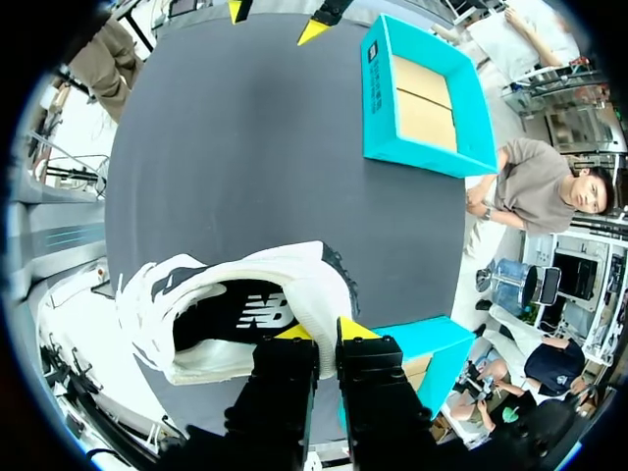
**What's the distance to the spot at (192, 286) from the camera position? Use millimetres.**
97 millimetres.

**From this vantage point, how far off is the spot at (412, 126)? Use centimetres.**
42.4 centimetres.

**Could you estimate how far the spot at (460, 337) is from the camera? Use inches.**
15.4 inches.

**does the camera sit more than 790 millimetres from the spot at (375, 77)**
No.

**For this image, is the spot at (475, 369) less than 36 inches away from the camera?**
No.

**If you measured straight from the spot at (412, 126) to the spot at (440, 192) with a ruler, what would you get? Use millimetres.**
184 millimetres.

